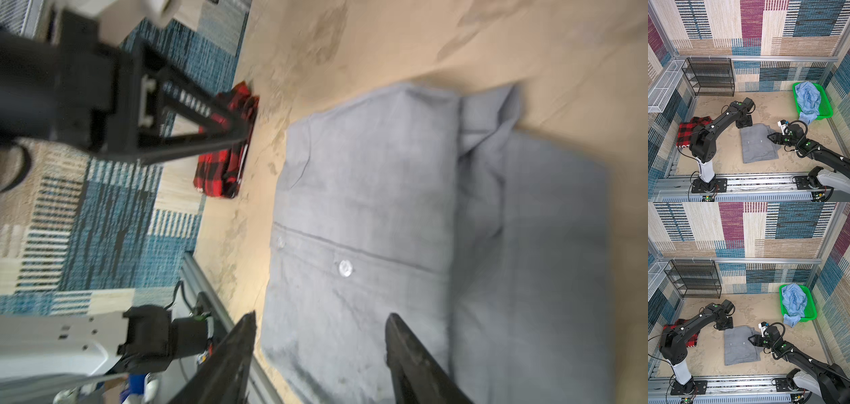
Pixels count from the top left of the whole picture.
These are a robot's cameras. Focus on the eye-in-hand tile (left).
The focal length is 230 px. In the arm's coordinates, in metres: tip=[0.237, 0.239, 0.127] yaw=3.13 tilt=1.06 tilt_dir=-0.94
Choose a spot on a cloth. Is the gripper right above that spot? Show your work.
Cloth: at (368, 210)
Going straight down, the gripper lands at: (405, 309)
Error right in the image ≈ -0.019 m
Error up in the image ≈ 0.064 m
Image right, in the arm's axes = (cos(yaw), sin(yaw)) = (cos(3.13), sin(3.13)) = (-1.000, 0.012)
Image up, in the arm's axes = (-sin(yaw), cos(yaw)) = (-0.012, -1.000)
Move = error right × image right + error up × image up = -0.019 × (-1.000, 0.012) + 0.064 × (-0.012, -1.000) = (0.018, -0.064) m
New position = tip + move = (0.237, 0.239) + (0.018, -0.064) = (0.255, 0.175) m
Distance to move = √(0.018² + (-0.064)²) = 0.066 m
Lined up (within 0.02 m)? 0.066 ≥ 0.02, so no
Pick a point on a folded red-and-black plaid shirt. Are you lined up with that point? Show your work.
Folded red-and-black plaid shirt: at (224, 164)
Going straight down, the gripper lands at: (405, 309)
Error right in the image ≈ -0.347 m
Error up in the image ≈ 0.218 m
Image right, in the arm's axes = (cos(yaw), sin(yaw)) = (cos(3.13), sin(3.13)) = (-1.000, 0.012)
Image up, in the arm's axes = (-sin(yaw), cos(yaw)) = (-0.012, -1.000)
Move = error right × image right + error up × image up = -0.347 × (-1.000, 0.012) + 0.218 × (-0.012, -1.000) = (0.344, -0.222) m
New position = tip + move = (0.237, 0.239) + (0.344, -0.222) = (0.581, 0.017) m
Distance to move = √(0.344² + (-0.222)²) = 0.409 m
Lined up (within 0.02 m)? 0.409 ≥ 0.02, so no
